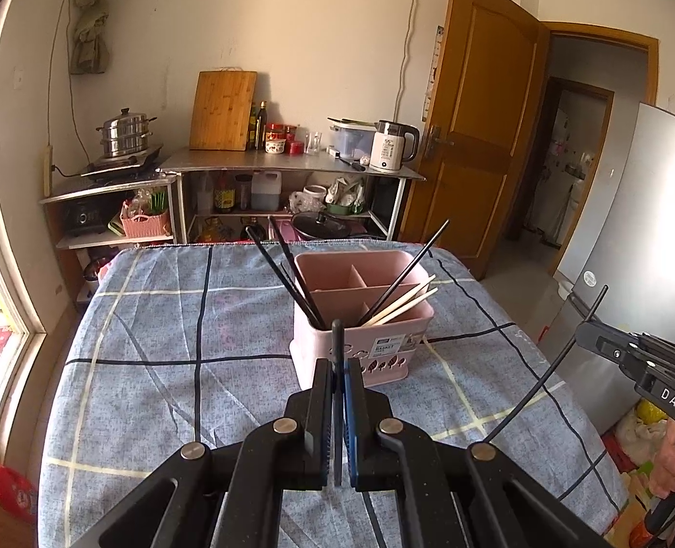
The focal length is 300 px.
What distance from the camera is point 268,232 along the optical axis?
63.64 inches

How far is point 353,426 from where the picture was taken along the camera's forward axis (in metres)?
0.078

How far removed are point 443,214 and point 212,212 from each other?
130.7 cm

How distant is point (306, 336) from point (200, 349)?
6.51 inches

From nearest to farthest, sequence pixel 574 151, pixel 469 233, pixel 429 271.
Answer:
pixel 429 271 → pixel 469 233 → pixel 574 151

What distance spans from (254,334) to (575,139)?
13.787 feet

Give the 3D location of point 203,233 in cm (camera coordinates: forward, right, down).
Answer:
(147.9, -71.7, -22.3)

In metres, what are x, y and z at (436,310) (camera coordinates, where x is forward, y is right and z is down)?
(0.513, 0.178, 0.064)

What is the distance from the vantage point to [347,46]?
130.0cm

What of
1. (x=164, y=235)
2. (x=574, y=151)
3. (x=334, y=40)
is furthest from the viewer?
(x=574, y=151)

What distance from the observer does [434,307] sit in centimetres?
52.0

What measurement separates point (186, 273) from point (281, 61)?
137.6 centimetres

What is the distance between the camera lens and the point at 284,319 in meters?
0.440

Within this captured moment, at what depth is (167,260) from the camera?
518 mm

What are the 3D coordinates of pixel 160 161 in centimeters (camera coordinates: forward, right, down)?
(119.2, -85.8, -56.0)

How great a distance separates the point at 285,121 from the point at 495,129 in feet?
3.911

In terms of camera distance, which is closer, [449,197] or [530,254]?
[449,197]

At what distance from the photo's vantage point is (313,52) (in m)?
1.285

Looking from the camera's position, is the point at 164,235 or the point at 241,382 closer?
the point at 241,382

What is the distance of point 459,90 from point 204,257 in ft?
4.765

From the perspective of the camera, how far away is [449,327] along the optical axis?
1.561 ft

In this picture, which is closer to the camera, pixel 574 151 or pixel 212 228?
pixel 212 228

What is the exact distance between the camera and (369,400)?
9.3cm
